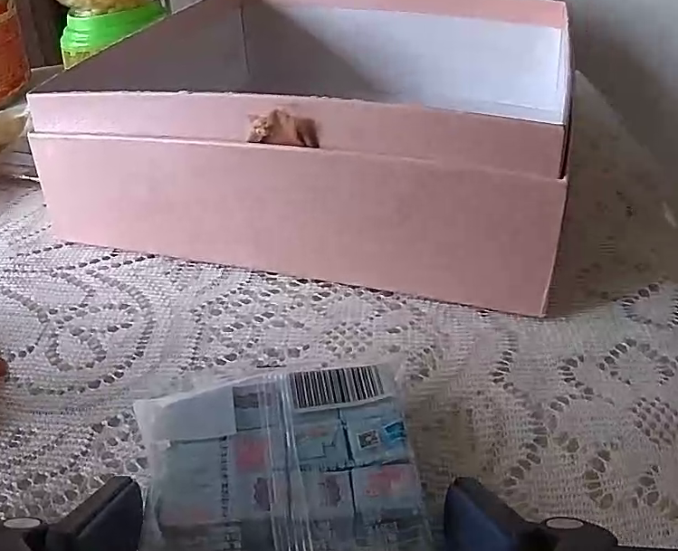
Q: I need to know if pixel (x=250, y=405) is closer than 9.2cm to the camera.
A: no
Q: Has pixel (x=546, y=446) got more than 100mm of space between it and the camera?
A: yes
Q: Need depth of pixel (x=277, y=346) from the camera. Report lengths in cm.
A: about 21.2cm
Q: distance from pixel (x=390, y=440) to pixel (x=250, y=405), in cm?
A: about 3.9cm
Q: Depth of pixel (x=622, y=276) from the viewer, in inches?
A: about 9.3in
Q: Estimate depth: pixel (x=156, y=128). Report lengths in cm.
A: about 22.6cm
